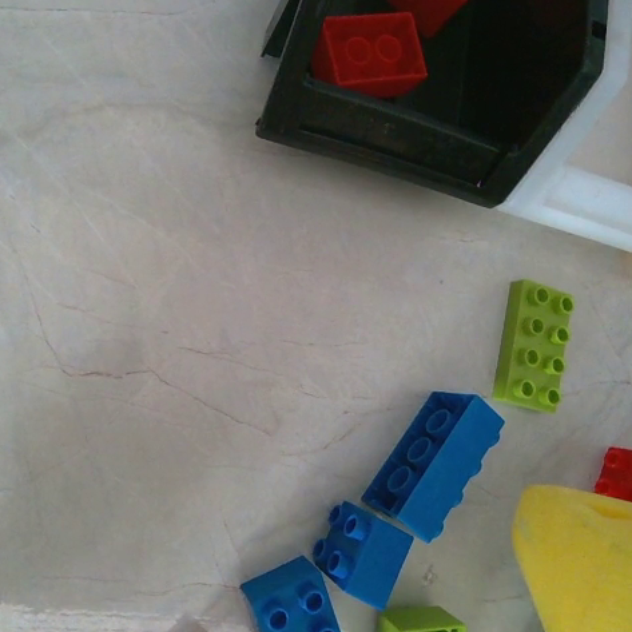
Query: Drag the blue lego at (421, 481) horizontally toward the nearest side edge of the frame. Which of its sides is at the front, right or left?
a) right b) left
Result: a)
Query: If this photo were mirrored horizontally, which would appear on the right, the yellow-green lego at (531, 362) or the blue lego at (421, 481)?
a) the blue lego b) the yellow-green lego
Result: a)
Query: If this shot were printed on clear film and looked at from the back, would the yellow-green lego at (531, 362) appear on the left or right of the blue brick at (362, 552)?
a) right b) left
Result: b)
